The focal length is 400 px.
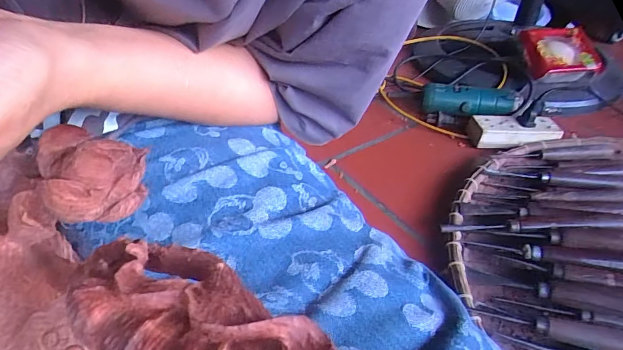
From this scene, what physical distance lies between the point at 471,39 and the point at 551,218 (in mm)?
460

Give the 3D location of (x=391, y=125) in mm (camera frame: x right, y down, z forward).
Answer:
(130, -79, 646)

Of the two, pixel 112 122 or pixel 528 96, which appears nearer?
pixel 112 122

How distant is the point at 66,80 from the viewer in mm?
172

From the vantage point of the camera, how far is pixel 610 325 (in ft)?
1.071

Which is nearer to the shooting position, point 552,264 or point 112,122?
point 112,122

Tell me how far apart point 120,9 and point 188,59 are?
0.054 m

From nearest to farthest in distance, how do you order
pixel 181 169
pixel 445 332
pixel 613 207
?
pixel 445 332, pixel 181 169, pixel 613 207

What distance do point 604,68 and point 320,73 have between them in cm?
56.5

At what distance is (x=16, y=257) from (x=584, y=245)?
0.473 metres

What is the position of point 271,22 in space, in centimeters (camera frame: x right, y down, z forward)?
(-2.5, -9.6, 25.2)

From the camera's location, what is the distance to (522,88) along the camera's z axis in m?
0.627

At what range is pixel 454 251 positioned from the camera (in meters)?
0.411

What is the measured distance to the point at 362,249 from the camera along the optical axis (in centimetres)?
25.0

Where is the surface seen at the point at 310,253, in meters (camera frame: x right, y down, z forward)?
(-0.001, 0.048, 0.245)

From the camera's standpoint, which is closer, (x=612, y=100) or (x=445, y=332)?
(x=445, y=332)

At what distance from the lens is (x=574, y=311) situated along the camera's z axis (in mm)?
373

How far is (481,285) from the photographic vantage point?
0.400 m

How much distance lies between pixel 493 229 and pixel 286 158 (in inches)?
10.13

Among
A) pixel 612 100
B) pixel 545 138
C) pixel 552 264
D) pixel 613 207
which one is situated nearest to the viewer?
pixel 552 264

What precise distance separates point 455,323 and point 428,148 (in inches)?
16.62

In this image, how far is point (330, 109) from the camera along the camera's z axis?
0.309 meters

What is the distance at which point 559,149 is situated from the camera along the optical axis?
532 mm
